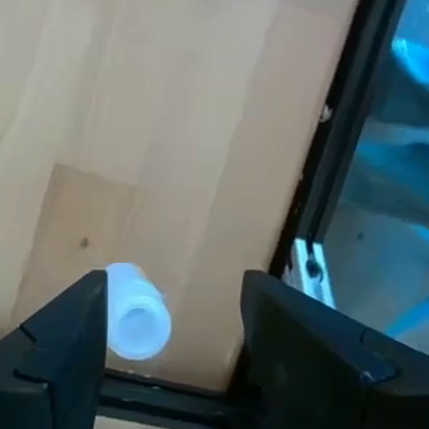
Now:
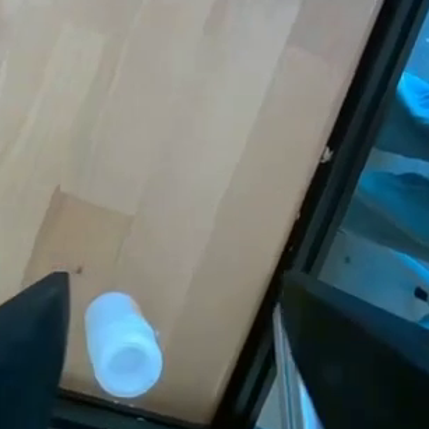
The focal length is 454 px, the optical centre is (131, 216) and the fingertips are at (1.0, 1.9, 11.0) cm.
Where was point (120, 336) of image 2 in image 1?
[128, 299]
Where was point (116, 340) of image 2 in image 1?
[125, 304]
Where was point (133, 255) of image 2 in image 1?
[138, 224]
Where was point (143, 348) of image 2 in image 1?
[151, 310]
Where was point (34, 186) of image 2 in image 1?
[34, 163]
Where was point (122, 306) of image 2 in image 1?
[130, 275]
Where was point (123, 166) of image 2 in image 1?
[122, 138]
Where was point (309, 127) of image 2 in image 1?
[307, 84]
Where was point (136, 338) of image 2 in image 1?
[144, 303]
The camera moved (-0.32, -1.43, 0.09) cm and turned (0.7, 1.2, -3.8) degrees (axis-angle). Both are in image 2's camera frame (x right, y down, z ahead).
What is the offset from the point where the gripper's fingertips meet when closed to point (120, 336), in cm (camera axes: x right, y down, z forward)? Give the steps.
Same point in image 1: (128, 299)
Lens distortion: small
With the camera's turn undone = (128, 299) rotated by (-0.7, -1.2, 3.8) degrees = (113, 304)
Parallax in y = 304 − 336 = -32 px
Pixels from centre = 304 − 216 = 88 px
Depth = (focal length × move down − pixels from centre × move ahead) ÷ parallax = (454 × (-1.43) − 88 × 0.09) ÷ (-32) = (-649.22 − 7.92) ÷ (-32) = -657.14 ÷ (-32) = 20.5 cm
Right of the camera = (x − centre x) × depth ÷ focal length = (120 − 131) × 20.5 ÷ 454 = -0.5 cm
Down from the camera = (y − centre y) × depth ÷ focal length = (336 − 216) × 20.5 ÷ 454 = 5.4 cm
From the fingertips = (right, down, depth) − fingertips = (-0.5, 5.4, 20.5) − (1.0, 1.9, 11.0) = (-1.5, 3.5, 9.5) cm
Would the fingertips close on that exact spot? no
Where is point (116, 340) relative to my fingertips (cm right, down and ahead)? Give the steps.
Same point in image 1: (125, 304)
Lens distortion: small
With the camera's turn undone = (125, 304) rotated by (-0.7, -1.2, 3.8) degrees = (109, 309)
Parallax in y = 309 − 340 = -31 px
Pixels from centre = 309 − 216 = 93 px
Depth = (focal length × move down − pixels from centre × move ahead) ÷ parallax = (454 × (-1.43) − 93 × 0.09) ÷ (-31) = (-649.22 − 8.37) ÷ (-31) = -657.59 ÷ (-31) = 21.2 cm
Right of the camera = (x − centre x) × depth ÷ focal length = (116 − 131) × 21.2 ÷ 454 = -0.7 cm
Down from the camera = (y − centre y) × depth ÷ focal length = (340 − 216) × 21.2 ÷ 454 = 5.8 cm
From the fingertips = (right, down, depth) − fingertips = (-0.7, 5.8, 21.2) − (1.0, 1.9, 11.0) = (-1.7, 3.9, 10.2) cm
Would the fingertips close on that exact spot? no
